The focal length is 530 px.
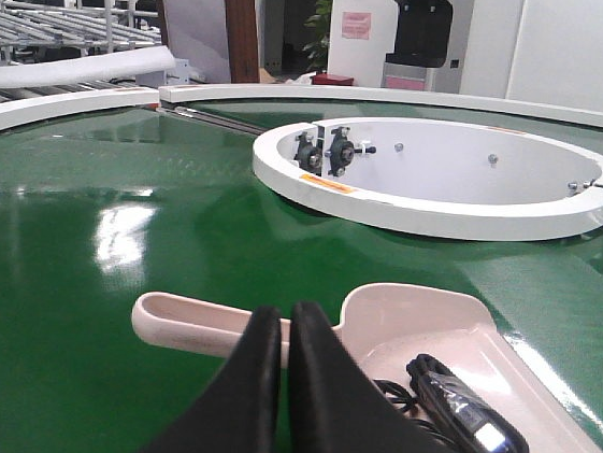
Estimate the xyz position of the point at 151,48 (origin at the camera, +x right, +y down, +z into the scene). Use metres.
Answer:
(-0.532, -0.627, 1.843)

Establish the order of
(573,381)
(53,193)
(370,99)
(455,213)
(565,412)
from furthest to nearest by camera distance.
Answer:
(370,99) → (53,193) → (455,213) → (573,381) → (565,412)

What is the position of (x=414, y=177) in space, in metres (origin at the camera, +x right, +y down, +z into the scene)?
(0.249, -0.110, 1.178)

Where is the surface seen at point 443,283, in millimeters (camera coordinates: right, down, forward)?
(141, 57, 538)

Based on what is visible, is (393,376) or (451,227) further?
(451,227)

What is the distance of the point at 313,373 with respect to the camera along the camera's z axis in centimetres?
9.3

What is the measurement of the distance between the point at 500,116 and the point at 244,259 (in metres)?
1.23

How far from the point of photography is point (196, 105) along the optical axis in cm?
140.2

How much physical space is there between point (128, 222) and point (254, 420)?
0.58 m

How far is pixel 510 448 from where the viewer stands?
307mm

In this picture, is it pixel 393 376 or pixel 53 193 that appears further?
pixel 53 193

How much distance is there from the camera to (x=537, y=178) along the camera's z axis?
103.8 centimetres

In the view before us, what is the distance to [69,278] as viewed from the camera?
492 mm

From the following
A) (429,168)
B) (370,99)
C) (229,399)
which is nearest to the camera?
(229,399)

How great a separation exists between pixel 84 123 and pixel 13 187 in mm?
447

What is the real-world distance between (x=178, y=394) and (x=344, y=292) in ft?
0.65

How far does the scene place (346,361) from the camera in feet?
0.33

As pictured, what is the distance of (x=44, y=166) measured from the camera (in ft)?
2.63

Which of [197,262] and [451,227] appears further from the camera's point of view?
[451,227]

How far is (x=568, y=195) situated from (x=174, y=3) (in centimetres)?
171.5

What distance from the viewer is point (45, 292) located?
0.47 m

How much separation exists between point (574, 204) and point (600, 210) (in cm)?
4.0

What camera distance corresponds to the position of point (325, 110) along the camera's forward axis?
4.761 ft
